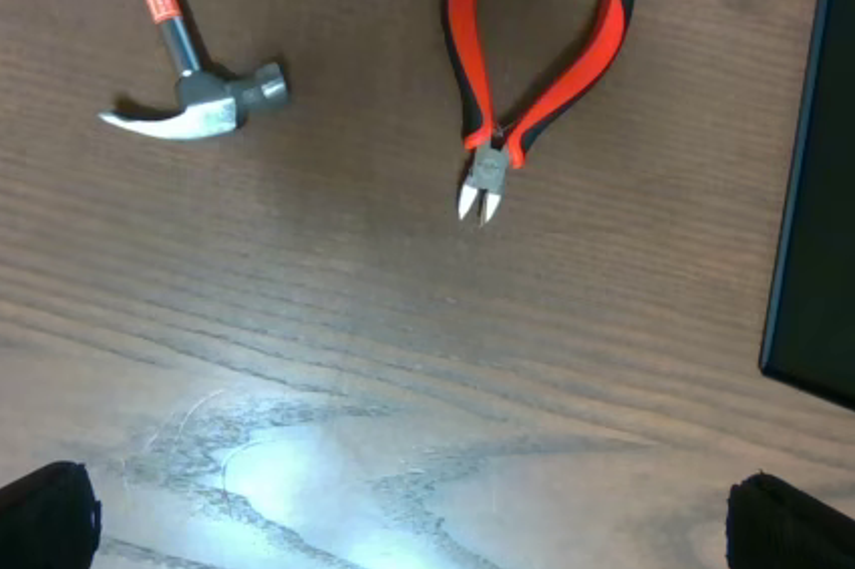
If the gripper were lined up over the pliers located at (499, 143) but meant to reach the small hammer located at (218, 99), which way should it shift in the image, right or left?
left
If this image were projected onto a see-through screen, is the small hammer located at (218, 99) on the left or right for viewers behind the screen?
right
